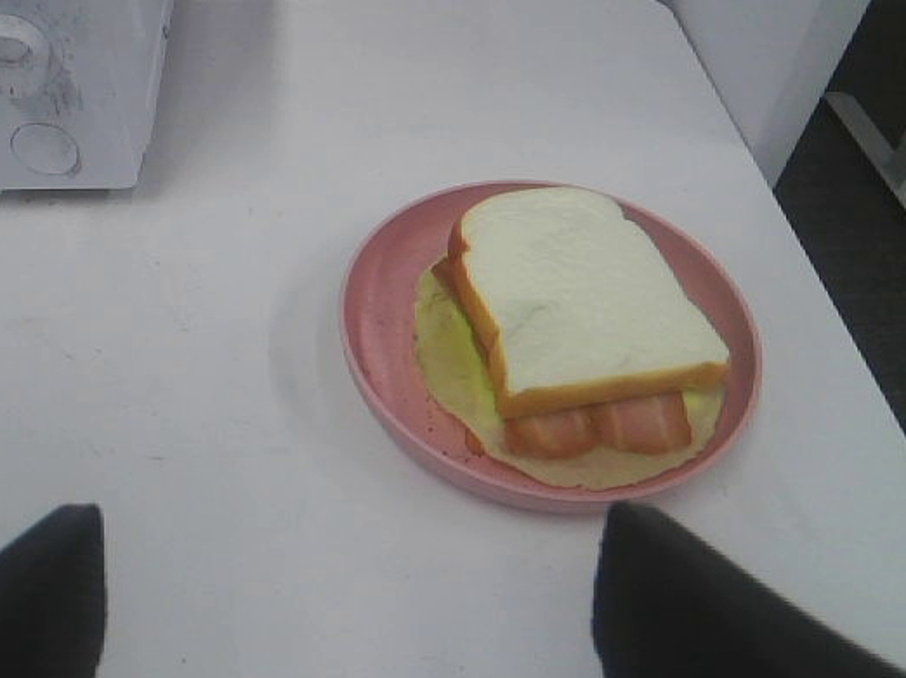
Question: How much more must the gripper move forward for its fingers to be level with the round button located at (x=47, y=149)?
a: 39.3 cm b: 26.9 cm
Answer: a

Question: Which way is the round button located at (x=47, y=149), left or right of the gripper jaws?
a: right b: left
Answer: b

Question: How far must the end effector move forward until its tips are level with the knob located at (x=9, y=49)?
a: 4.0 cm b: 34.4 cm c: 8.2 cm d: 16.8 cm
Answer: b

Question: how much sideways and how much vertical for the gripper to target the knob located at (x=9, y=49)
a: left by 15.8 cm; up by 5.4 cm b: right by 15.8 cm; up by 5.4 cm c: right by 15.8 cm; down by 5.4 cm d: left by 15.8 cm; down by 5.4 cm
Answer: a

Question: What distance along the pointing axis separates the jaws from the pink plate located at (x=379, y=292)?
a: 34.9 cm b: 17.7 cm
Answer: a

